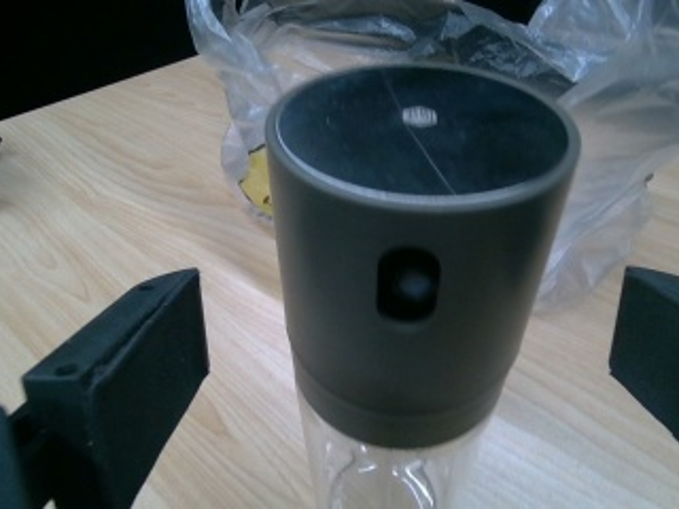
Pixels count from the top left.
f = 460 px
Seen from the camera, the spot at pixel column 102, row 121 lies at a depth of 0.497 m.
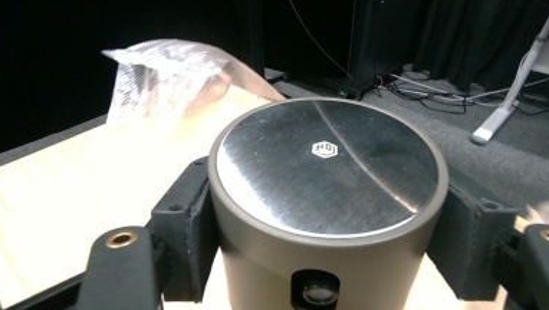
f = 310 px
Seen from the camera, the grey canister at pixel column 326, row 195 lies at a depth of 0.068 m.
